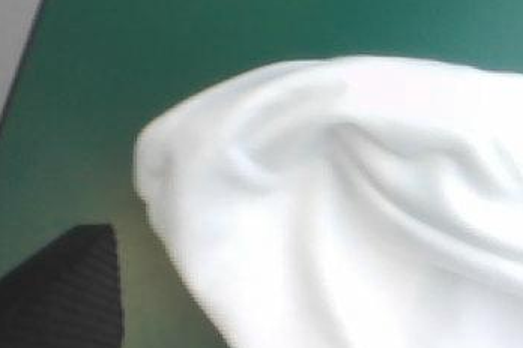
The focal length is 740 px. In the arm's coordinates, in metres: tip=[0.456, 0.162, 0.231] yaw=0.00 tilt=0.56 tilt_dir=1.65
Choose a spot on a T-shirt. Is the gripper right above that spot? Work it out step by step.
T-shirt: pixel (386, 239)
Where the gripper would land: (380, 248)
Gap right in the picture ~ 0.002 m
Gap up in the picture ~ 0.003 m
Picture right, in the arm's axes = (cos(yaw), sin(yaw)) = (cos(0.00), sin(0.00)) = (1.000, 0.000)
Picture up, in the arm's axes = (-sin(yaw), cos(yaw)) = (0.000, 1.000)
Move = gap right * picture right + gap up * picture up = 0.002 * (1.000, 0.000) + 0.003 * (0.000, 1.000) = (0.002, 0.003) m
New position = tip + move = (0.456, 0.162) + (0.002, 0.003) = (0.458, 0.165) m
Length of the move = sqrt(0.002**2 + 0.003**2) = 0.004 m
Lined up (within 0.02 m)? 0.004 < 0.02, so yes
